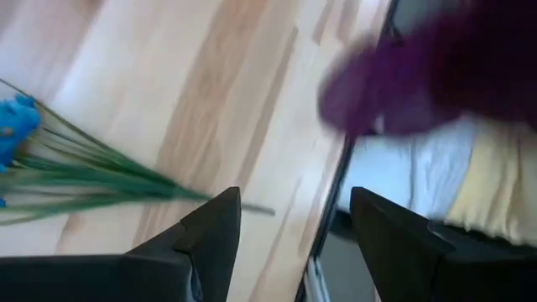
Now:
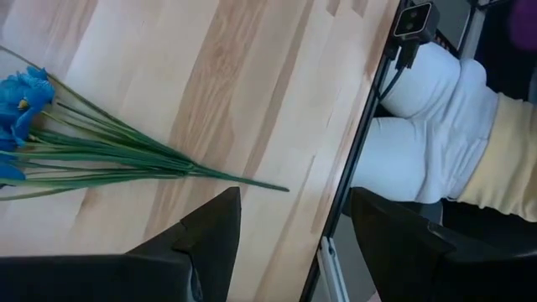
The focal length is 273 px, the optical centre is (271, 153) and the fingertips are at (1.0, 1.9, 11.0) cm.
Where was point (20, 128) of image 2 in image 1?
[4, 155]
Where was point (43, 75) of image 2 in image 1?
[30, 102]
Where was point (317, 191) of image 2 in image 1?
[303, 214]
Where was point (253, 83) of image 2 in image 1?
[240, 108]
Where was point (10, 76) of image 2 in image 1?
out of view
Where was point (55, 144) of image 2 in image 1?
[38, 169]
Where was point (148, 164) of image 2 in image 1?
[133, 189]
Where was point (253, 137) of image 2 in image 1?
[240, 161]
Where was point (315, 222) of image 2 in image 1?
[301, 244]
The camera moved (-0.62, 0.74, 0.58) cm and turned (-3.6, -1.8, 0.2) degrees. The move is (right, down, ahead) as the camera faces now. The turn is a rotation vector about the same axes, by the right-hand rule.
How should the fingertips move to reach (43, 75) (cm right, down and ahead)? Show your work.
Same point in image 1: (30, 102)
Lens distortion: small, but the parallax is too slight for a reliable depth
Estimated depth ≈ 19.1 cm
Right of the camera ≈ -16.2 cm
Down from the camera ≈ -5.6 cm
From the fingertips = (right, down, depth) - fingertips = (-16.2, -5.6, 19.1) - (1.0, 1.9, 11.0) = (-17.2, -7.5, 8.1) cm
Would closing now pinch that exact spot? no
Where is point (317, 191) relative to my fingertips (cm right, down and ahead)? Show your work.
Same point in image 1: (303, 214)
Lens distortion: small
Corrected for the turn = (303, 214) rotated by (3.6, 1.8, -0.2) degrees = (311, 196)
Disparity in x = 311 - 317 = -6 px, too small to triangulate
Estimated depth ≈ 36.0 cm
Right of the camera = (x - centre x) × depth / focal length = (317 - 271) × 36.0 / 273 = 6.1 cm
Down from the camera = (y - centre y) × depth / focal length = (191 - 153) × 36.0 / 273 = 5.0 cm
From the fingertips = (right, down, depth) - fingertips = (6.1, 5.0, 36.0) - (1.0, 1.9, 11.0) = (5.1, 3.1, 25.0) cm
Would closing now pinch that exact spot? no
